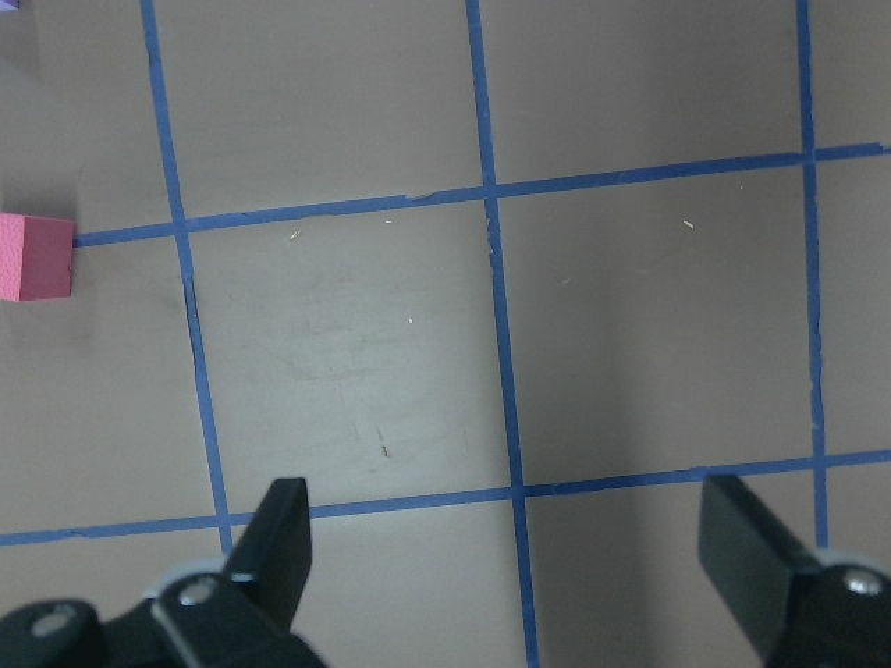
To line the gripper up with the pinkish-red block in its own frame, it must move 3.7 cm up.
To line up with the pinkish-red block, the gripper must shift left.
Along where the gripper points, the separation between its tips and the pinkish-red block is 30.9 cm.
